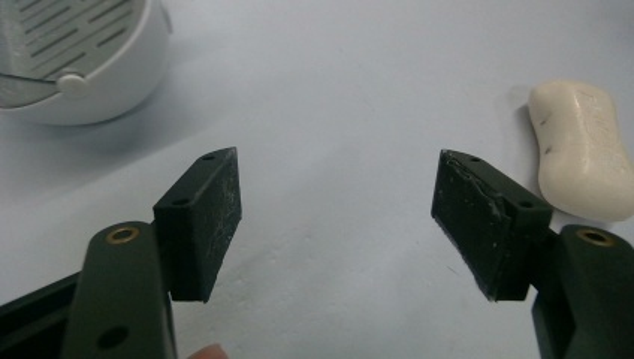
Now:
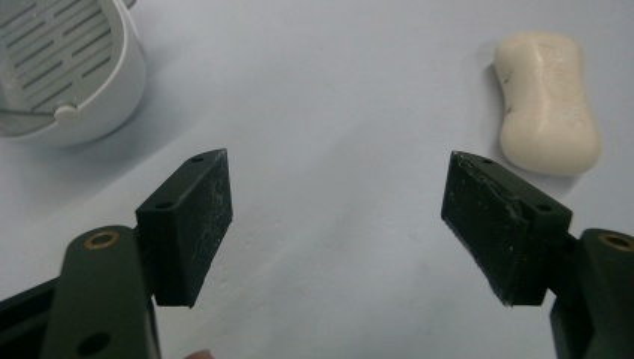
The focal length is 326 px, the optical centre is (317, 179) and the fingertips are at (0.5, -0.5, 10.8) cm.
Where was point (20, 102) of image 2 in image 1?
[26, 71]
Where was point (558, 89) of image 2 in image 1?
[599, 135]
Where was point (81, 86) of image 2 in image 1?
[93, 56]
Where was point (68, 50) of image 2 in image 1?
[85, 16]
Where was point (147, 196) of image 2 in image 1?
[163, 193]
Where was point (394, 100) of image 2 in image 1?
[429, 126]
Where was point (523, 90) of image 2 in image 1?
[564, 132]
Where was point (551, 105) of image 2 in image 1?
[594, 149]
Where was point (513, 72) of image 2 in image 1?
[552, 114]
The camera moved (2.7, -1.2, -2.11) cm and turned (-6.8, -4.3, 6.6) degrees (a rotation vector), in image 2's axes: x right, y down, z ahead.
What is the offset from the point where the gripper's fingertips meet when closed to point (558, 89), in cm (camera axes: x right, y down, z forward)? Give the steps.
Match in image 1: (599, 135)
Lens distortion: small
With the camera's turn undone = (599, 135) rotated by (6.8, 4.3, -6.6) degrees = (645, 53)
Parallax in x = 645 − 558 = 87 px
Pixels from centre = 645 − 317 = 328 px
Depth = (focal length × move right − pixels from centre × move ahead) ÷ parallax = (326 × 2.7 − 328 × (-2.11)) ÷ 87 = (880.2 − (-692.08)) ÷ 87 = 1572.28 ÷ 87 = 18.1 cm
Right of the camera ≈ 13.6 cm
Down from the camera ≈ -5.1 cm
From the fingertips = (right, down, depth) − fingertips = (13.6, -5.1, 18.1) − (0.5, -0.5, 10.8) = (13.1, -4.6, 7.3) cm
Would the fingertips close on that exact spot? no
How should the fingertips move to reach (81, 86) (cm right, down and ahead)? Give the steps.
Match in image 1: (93, 56)
Lens distortion: small
With the camera's turn undone = (93, 56) rotated by (6.8, 4.3, -6.6) degrees = (103, 43)
Parallax in y = 43 − 86 = -43 px
Pixels from centre = 43 − 179 = -136 px
Depth = (focal length × move down − pixels from centre × move ahead) ÷ parallax = (326 × (-1.2) − (-136) × (-2.11)) ÷ (-43) = (-391.2 − 286.96) ÷ (-43) = -678.16 ÷ (-43) = 15.8 cm
Right of the camera ≈ -11.6 cm
Down from the camera ≈ -4.6 cm
From the fingertips = (right, down, depth) − fingertips = (-11.6, -4.6, 15.8) − (0.5, -0.5, 10.8) = (-12.1, -4.1, 5.0) cm
Would the fingertips close on that exact spot? no
